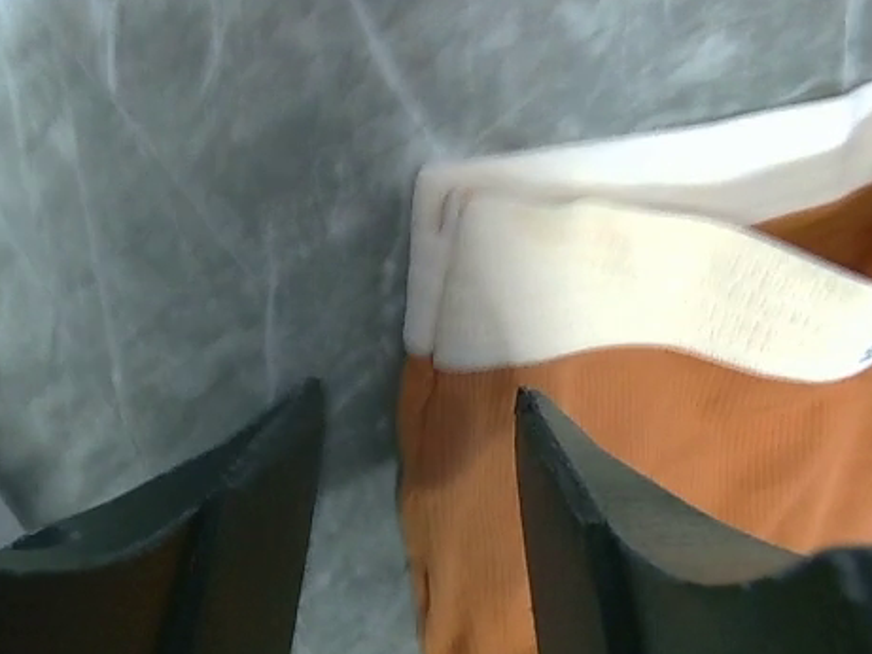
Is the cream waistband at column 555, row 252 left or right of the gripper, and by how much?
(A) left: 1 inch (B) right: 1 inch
B

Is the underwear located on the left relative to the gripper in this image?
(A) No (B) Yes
A

